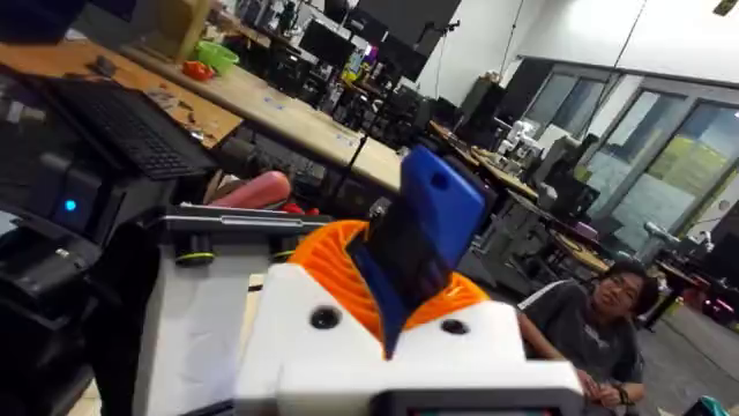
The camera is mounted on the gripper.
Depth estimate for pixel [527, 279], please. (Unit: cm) 407.7
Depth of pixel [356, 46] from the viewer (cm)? 502.4
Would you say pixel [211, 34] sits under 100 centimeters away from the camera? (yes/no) No
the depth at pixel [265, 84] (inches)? 116.4
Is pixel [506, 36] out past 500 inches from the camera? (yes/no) No
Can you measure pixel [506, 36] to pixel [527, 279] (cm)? 492.2
